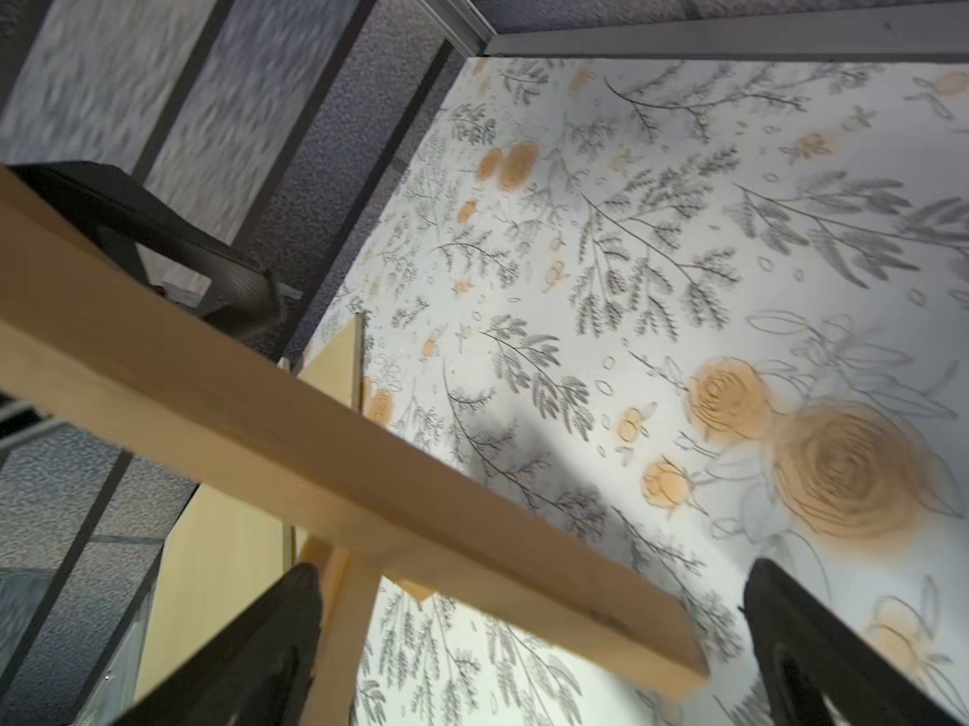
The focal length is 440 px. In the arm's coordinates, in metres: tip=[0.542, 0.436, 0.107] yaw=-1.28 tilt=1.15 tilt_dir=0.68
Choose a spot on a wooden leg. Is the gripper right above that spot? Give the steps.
Wooden leg: at (10, 305)
Going straight down, the gripper lands at: (692, 601)
Offset right in the picture ≈ -0.033 m
Offset up in the picture ≈ 0.034 m
Picture right, in the arm's axes = (cos(yaw), sin(yaw)) = (cos(-1.28), sin(-1.28)) = (0.287, -0.958)
Picture up, in the arm's axes = (-sin(yaw), cos(yaw)) = (0.958, 0.287)
Move = offset right × picture right + offset up × picture up = -0.033 × (0.287, -0.958) + 0.034 × (0.958, 0.287) = (0.023, 0.041) m
Target = tip + move = (0.542, 0.436) + (0.023, 0.041) = (0.565, 0.477) m
Length of the move = √(0.023² + 0.041²) = 0.047 m
Lined up (within 0.02 m)? 0.047 ≥ 0.02, so no
